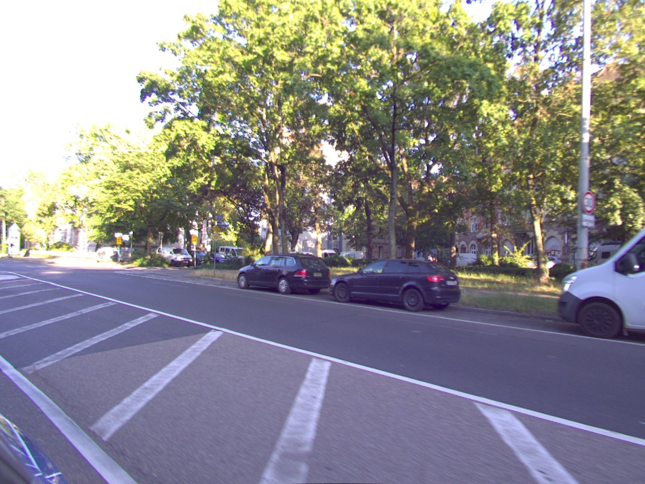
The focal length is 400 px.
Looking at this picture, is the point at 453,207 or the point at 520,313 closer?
the point at 520,313

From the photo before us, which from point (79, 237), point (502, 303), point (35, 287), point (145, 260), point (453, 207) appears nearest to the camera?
point (502, 303)

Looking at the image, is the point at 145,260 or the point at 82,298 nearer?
the point at 82,298

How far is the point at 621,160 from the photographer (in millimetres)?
17185

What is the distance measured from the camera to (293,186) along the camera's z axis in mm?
26416

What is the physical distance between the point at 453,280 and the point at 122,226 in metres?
46.3

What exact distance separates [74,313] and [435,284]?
331 inches

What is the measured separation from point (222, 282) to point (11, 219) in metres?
68.9

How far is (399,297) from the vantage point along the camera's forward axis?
36.4 ft

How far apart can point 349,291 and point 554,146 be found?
7882 mm

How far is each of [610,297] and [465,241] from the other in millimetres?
52708

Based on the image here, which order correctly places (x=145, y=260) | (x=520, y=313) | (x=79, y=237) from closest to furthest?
(x=520, y=313) < (x=145, y=260) < (x=79, y=237)

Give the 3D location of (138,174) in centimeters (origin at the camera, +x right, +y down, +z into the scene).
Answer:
(-1620, -576, 3619)

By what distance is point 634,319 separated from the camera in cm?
715

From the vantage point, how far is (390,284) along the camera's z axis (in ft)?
37.1

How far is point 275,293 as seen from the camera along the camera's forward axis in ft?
48.2

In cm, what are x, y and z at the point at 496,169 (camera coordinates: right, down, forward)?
(839, -339, 1897)

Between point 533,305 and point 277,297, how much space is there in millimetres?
7569

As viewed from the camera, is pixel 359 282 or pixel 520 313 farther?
pixel 359 282

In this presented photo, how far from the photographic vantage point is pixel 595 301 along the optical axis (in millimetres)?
7695

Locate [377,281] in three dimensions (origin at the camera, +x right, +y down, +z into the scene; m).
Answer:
(1.62, 1.12, 11.63)

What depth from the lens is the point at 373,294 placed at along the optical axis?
11766 mm

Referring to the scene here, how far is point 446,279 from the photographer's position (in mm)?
10590
